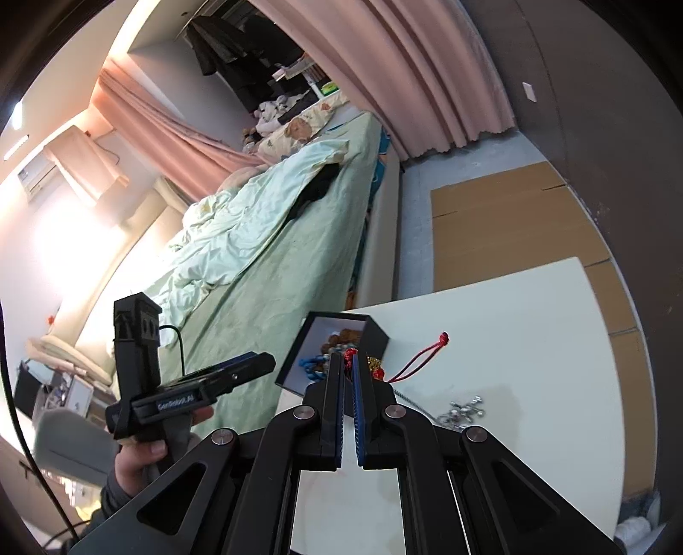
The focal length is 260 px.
The surface at (429, 103) and the surface at (360, 68): distance?
a) 43.0 cm b) 71.5 cm
Answer:
a
what is distance of the surface at (429, 103) to the camera
a) 233.8 cm b) 111.2 cm c) 52.9 cm d) 491.5 cm
Answer:
b
Who's farther from the camera here, the surface at (387, 154) or the surface at (367, 416)?
a) the surface at (367, 416) b) the surface at (387, 154)
Answer:
b
Guess how far the surface at (360, 68) is from the lens.
a) 104.8 cm b) 67.0 cm
Answer:
a
Distance between the surface at (362, 449) and the surface at (387, 154) please
a) 139.6 cm b) 290.3 cm
Answer:
a
